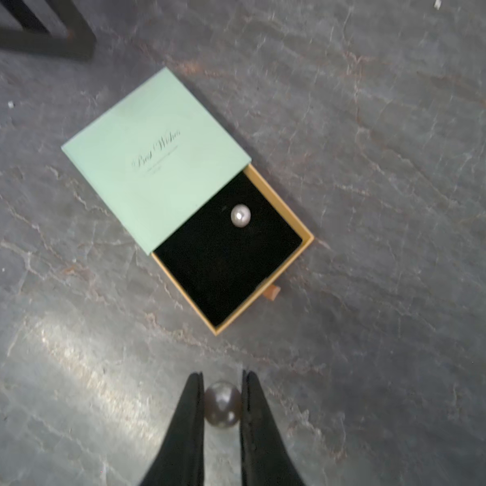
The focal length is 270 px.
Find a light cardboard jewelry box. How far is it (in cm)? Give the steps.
Pixel: (157, 157)
Edge pixels: (114, 105), (267, 289)
Size in the image = sqrt((267 - 114)^2 + (289 - 105)^2) = 239 px
Actual size: about 15.5 cm
Depth = focal length * actual size / size in the image = 270 * 15.5 / 239 = 17.5 cm
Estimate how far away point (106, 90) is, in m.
0.23
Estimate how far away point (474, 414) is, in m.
0.19
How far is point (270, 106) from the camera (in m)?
0.23
